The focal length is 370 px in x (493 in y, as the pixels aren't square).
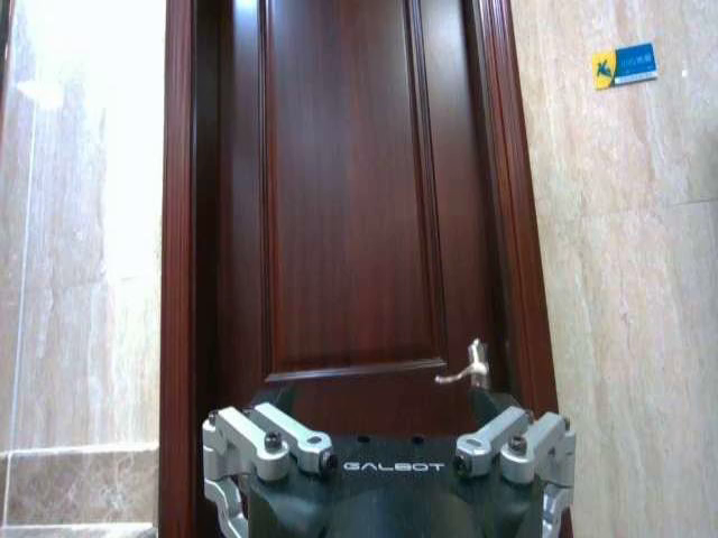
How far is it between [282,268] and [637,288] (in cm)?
77.7

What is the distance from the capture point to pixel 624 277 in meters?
0.723

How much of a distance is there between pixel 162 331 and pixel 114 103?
497 millimetres

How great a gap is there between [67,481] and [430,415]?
81.2 centimetres

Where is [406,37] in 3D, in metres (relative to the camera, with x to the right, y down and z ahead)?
(0.106, -0.467, 0.962)

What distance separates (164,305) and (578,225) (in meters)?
0.911

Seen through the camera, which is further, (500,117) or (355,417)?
(355,417)

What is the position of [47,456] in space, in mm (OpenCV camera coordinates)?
(-720, 312, 814)

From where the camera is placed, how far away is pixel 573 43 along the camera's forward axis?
80.3 cm

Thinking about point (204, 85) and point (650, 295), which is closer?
point (650, 295)

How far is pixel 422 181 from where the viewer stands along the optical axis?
0.906 metres

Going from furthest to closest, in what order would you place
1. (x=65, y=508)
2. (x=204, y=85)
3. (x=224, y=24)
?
(x=224, y=24), (x=204, y=85), (x=65, y=508)

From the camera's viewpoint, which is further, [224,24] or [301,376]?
[224,24]

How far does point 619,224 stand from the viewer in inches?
29.02

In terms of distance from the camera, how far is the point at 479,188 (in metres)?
0.874

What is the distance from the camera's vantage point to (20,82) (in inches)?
39.52

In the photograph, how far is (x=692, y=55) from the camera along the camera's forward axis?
0.762 meters

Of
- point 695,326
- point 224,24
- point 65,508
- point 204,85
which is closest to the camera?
point 695,326

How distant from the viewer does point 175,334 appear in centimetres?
81.1

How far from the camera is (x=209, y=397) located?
2.791 ft

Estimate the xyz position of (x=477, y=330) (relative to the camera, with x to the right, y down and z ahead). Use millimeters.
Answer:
(255, 99, 839)

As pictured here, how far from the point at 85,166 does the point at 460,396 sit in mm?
1037

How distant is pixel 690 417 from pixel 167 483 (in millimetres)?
1033
